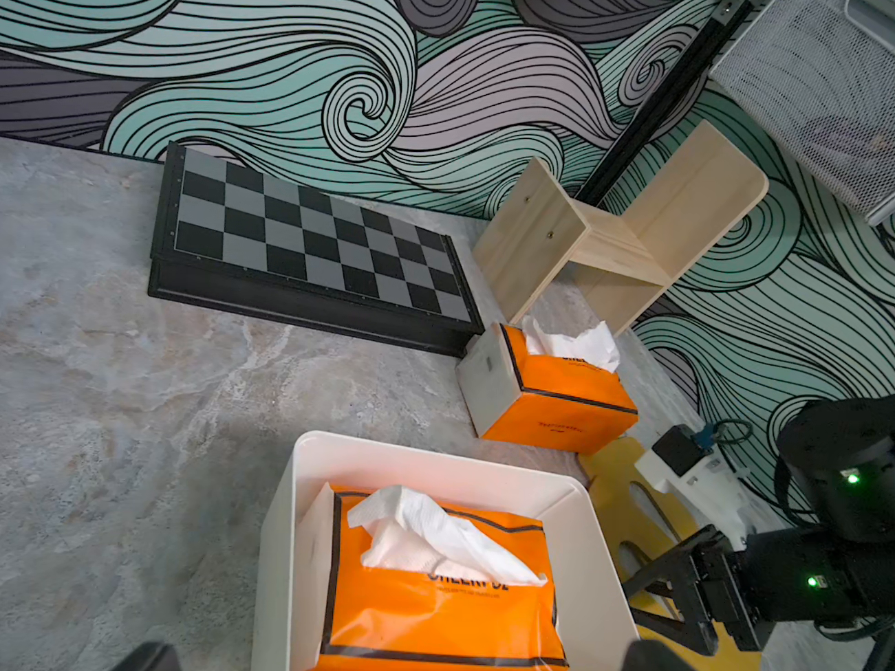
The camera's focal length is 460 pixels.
In the camera image, with column numbers increasing rightward, does the white tissue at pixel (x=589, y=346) have a smaller or larger column number than the gripper?
[A] smaller [B] larger
B
If one sentence says the white tissue is not left of centre and another says the white tissue is not right of centre, which sentence is wrong, the second or the first?
[A] the second [B] the first
A
